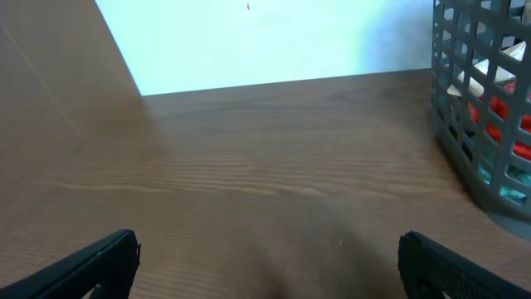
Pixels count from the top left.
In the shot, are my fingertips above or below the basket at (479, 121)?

In the shot, the fingertips are below the basket at (479, 121).

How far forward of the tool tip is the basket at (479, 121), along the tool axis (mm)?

About 147 mm along the axis.

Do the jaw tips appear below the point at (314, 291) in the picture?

No.

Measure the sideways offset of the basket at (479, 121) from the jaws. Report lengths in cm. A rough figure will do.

Maybe 18 cm right.

